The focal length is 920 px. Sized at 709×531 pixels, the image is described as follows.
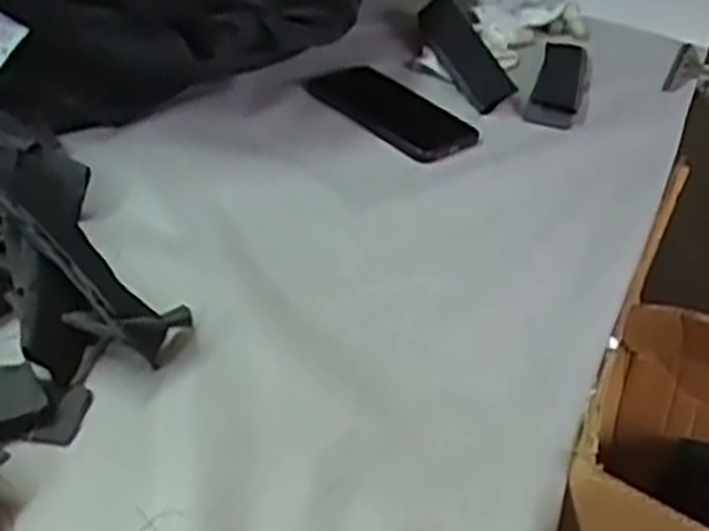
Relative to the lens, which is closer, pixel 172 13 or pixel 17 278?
pixel 17 278

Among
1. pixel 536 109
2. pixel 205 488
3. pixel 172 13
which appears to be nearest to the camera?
pixel 205 488

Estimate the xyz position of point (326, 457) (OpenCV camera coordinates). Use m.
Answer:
(-0.016, 0.108, 0.523)

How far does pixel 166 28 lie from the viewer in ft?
2.322

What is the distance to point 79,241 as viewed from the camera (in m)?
0.631

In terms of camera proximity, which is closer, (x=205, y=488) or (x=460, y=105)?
(x=205, y=488)

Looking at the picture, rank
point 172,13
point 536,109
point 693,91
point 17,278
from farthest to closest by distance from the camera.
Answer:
point 693,91 → point 536,109 → point 172,13 → point 17,278

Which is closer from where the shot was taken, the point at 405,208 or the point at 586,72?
the point at 405,208

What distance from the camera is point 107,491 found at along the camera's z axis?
50.1cm

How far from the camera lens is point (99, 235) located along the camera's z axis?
0.664m

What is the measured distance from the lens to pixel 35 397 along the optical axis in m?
0.526

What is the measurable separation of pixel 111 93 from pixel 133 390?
296 millimetres

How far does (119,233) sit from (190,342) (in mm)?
133

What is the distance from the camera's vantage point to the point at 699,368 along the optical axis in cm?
97.3

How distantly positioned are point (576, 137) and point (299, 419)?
0.428 meters

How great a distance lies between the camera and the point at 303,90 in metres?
0.843

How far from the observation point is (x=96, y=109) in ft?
2.503

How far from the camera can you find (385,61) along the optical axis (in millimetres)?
914

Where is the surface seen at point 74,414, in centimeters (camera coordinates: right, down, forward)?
(-16.0, 8.5, 53.4)

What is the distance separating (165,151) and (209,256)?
0.147m

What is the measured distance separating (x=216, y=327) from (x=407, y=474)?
0.508ft

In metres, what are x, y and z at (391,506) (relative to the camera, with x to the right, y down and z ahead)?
(0.020, 0.131, 0.501)
